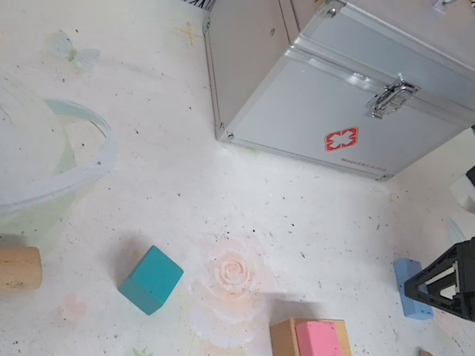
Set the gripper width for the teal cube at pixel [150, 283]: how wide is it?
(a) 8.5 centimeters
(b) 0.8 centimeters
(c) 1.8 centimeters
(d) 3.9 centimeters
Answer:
d
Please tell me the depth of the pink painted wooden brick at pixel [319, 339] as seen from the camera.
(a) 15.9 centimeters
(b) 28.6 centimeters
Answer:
b
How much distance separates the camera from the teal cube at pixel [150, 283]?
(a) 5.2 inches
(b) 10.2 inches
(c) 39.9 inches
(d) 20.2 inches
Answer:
b
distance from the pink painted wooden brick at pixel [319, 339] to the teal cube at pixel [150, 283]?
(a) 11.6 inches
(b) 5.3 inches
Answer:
b
